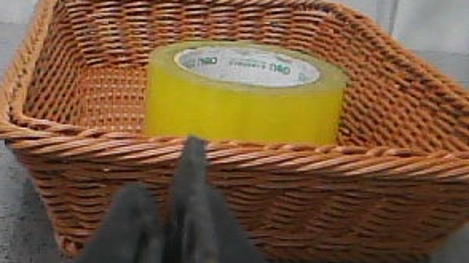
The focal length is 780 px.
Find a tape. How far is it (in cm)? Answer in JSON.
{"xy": [214, 91], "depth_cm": 39.1}
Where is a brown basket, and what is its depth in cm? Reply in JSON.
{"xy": [423, 155], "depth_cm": 31.9}
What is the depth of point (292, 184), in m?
0.312
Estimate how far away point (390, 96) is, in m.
0.470
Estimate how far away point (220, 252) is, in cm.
9.4
